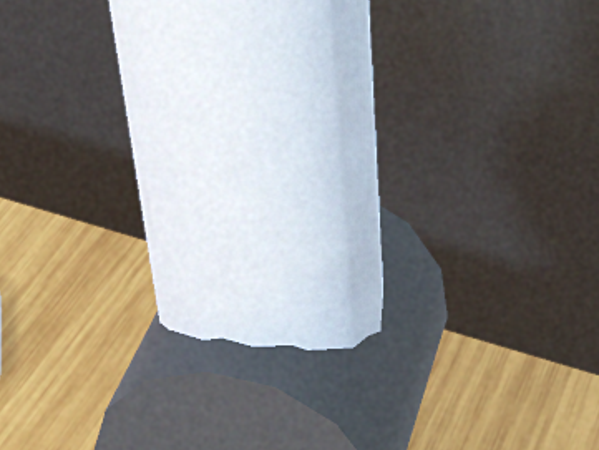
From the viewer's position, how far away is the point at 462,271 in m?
1.004

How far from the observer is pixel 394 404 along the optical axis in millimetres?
575

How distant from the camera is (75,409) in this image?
2.511 feet

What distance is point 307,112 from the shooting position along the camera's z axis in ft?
1.660
